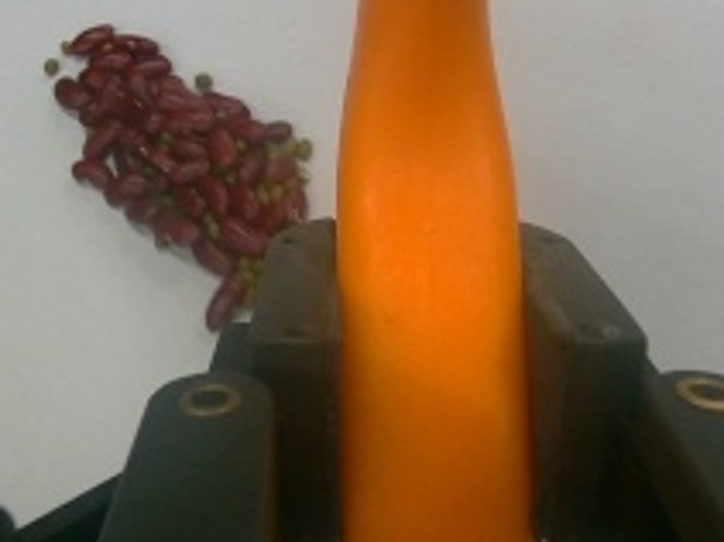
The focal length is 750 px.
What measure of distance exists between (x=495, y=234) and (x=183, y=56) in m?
0.202

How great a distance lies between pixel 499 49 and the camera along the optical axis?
23.6cm

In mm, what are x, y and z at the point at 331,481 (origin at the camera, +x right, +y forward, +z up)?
(-3, 72, -21)

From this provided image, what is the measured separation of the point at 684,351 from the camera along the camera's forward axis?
0.192m

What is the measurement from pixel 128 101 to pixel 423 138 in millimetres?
188

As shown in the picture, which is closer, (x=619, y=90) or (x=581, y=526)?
(x=581, y=526)

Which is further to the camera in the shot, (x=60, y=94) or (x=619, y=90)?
(x=60, y=94)

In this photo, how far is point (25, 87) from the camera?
25.2cm

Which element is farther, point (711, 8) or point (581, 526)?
point (711, 8)

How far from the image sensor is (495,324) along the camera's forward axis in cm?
7.2

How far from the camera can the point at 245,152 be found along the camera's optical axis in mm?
227

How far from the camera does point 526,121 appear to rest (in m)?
0.225

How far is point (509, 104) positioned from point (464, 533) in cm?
17.6

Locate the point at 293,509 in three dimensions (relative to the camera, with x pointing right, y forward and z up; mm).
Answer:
(-7, 73, -24)

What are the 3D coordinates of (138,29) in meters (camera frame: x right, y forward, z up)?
(-0.076, 0.256, 0.082)

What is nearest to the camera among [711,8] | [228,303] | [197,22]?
[228,303]

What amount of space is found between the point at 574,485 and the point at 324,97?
7.19 inches

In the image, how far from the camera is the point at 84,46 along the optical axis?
25.3 cm

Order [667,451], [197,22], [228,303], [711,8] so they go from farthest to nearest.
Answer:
1. [197,22]
2. [711,8]
3. [228,303]
4. [667,451]

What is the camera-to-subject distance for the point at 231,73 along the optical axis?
244 mm

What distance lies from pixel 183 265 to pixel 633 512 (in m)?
0.168

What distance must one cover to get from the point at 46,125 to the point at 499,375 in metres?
0.215

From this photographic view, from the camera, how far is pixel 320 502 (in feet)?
0.238
